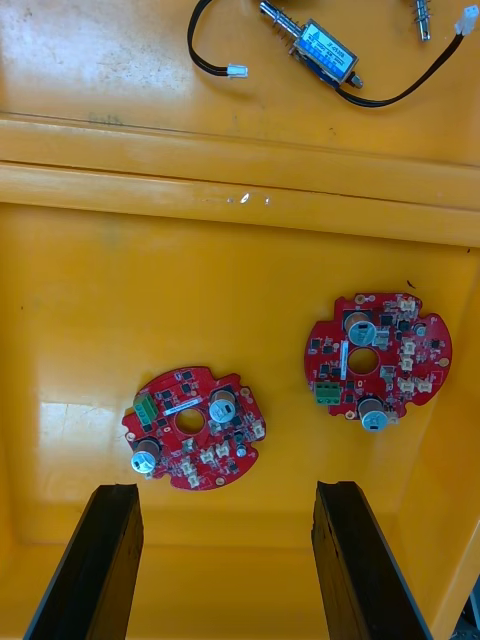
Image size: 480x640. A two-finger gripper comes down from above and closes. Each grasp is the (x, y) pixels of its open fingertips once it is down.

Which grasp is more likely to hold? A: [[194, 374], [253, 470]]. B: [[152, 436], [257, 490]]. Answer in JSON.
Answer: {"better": "A", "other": "finger_hits_object"}

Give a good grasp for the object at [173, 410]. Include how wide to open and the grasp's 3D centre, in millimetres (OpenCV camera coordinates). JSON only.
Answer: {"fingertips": [[149, 483], [266, 445]], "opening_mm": 90, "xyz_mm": [-17, 110, 280]}

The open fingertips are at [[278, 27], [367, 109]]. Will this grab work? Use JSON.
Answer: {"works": true}

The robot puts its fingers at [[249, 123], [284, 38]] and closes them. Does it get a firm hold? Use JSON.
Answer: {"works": false, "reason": "finger_hits_object"}

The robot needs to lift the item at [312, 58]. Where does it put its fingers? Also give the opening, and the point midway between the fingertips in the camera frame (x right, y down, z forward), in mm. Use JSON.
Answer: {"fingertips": [[309, 103], [356, 33]], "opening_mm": 37, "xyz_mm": [51, -120, 194]}

